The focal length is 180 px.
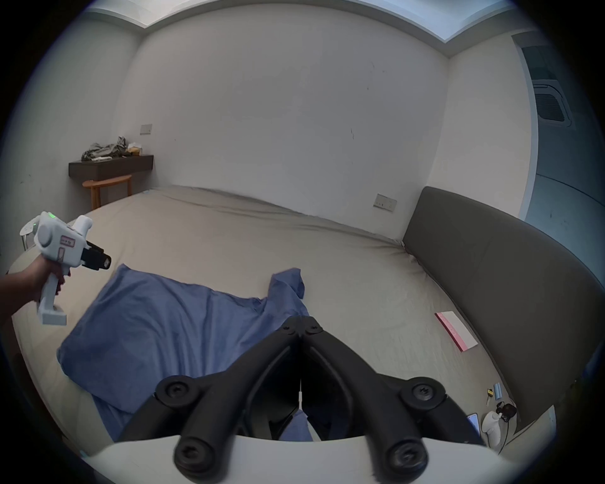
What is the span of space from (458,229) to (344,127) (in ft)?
3.113

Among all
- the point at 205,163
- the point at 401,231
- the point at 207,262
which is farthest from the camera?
the point at 401,231

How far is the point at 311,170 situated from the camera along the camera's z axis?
1164 millimetres

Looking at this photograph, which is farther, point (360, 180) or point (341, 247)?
point (360, 180)

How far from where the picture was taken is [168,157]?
1.122m

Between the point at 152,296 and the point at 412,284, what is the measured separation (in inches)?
39.05

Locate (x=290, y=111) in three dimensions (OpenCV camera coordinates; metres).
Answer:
(-0.083, -0.887, 0.998)

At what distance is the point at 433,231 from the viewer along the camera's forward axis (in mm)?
926

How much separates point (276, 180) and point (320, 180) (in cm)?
31.0

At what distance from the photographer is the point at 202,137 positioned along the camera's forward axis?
107.2cm

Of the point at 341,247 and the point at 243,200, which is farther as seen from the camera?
the point at 243,200

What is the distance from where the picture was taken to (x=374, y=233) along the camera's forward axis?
4.329ft

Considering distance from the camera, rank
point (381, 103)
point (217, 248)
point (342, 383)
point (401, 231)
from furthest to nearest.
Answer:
point (401, 231) → point (381, 103) → point (217, 248) → point (342, 383)

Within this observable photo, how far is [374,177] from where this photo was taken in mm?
1155

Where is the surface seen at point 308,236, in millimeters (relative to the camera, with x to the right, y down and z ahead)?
(30, -32, 932)

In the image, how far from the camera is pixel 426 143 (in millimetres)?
1008

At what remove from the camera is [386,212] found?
1.250 meters

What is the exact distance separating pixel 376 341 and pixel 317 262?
0.384 metres

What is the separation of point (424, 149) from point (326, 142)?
76.2 centimetres

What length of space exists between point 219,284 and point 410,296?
717 millimetres

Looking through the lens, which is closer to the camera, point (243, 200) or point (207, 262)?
point (207, 262)

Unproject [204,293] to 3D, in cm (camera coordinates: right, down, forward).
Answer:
(-25.3, 13.3, 40.6)

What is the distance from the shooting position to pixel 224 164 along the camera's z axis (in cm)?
116.1
